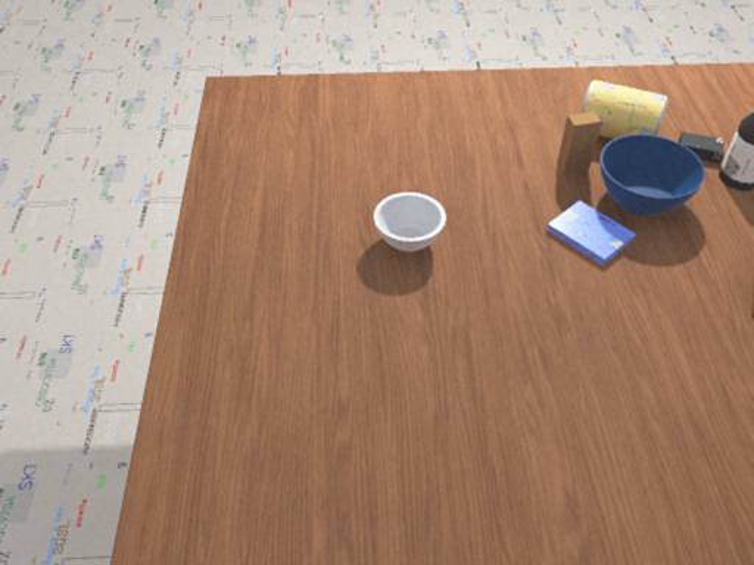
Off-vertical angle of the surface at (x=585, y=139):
0 degrees
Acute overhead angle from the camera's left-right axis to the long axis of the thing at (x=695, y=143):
19 degrees
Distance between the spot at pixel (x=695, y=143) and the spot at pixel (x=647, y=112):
91 mm
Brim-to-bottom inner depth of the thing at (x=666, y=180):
52 mm
